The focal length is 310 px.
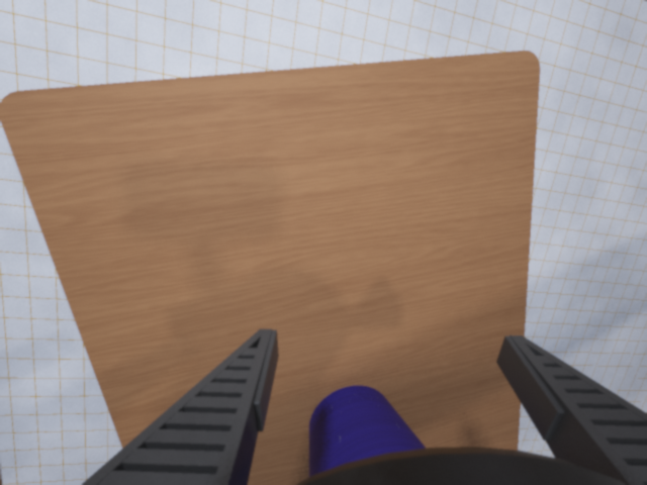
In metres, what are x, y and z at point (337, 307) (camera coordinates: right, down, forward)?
(0.009, 0.042, 0.202)

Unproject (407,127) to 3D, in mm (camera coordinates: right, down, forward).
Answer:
(49, -67, 183)

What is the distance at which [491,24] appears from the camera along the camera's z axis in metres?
0.179

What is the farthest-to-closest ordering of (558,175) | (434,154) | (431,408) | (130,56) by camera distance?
(431,408)
(558,175)
(434,154)
(130,56)

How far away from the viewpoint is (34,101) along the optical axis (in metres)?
0.146

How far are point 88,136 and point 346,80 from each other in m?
0.133

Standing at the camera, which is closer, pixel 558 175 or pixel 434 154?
pixel 434 154

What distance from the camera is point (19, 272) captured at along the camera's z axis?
0.532 ft

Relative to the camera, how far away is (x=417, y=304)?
0.700ft

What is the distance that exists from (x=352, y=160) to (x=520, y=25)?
0.125 metres

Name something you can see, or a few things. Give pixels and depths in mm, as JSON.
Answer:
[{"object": "cup", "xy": [356, 428], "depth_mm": 178}]

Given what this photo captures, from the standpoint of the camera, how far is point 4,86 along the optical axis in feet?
0.468

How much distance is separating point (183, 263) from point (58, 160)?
7.6cm

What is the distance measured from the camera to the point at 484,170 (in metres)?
0.199

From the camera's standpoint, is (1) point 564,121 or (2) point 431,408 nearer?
(1) point 564,121

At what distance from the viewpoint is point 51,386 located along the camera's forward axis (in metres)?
0.180

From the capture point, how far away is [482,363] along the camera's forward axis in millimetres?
238

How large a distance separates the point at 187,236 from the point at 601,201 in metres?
0.279
